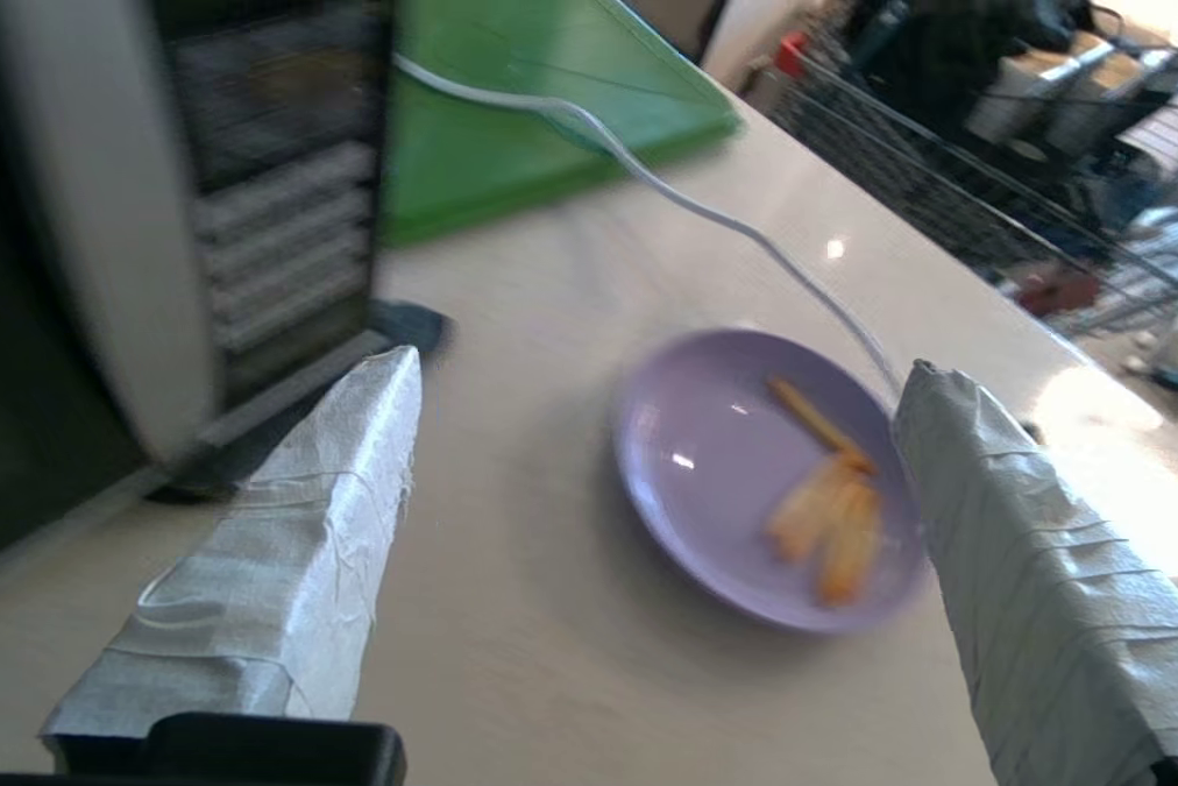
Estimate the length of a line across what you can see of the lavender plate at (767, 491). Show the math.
Actual size ≈ 19.4 cm
Opposite edges: (717, 330), (812, 633)
Apparent size = √((812 - 717)² + (633 - 330)²) = 318 px
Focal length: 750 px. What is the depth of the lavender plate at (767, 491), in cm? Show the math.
Depth = focal length · actual size / apparent size = 750 · 19.4 / 318 = 45.8 cm
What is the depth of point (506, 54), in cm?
58.7
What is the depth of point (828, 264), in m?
0.600
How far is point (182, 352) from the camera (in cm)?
25.0
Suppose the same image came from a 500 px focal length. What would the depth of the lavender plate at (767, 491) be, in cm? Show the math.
Depth = focal length · actual size / apparent size = 500 · 19.4 / 318 = 30.5 cm
